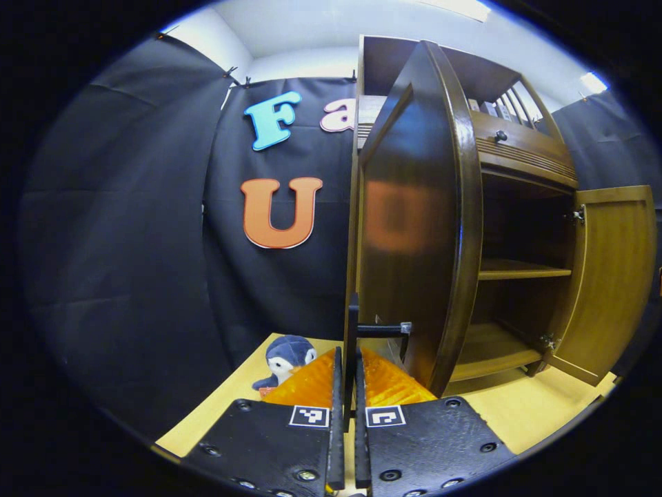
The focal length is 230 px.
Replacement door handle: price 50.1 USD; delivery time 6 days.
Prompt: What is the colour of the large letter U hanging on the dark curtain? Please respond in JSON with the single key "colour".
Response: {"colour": "orange"}

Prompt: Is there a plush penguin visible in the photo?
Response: Yes, there is.

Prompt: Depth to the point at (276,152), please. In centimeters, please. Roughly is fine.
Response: 76 cm

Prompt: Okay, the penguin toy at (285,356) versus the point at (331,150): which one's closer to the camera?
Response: the penguin toy at (285,356)

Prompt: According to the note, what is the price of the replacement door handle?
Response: 50.1 USD

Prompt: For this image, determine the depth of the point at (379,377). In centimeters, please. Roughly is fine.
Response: 9 cm

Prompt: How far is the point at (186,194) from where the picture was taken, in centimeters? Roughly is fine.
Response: 61 cm

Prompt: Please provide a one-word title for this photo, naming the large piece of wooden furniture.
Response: Cabinet

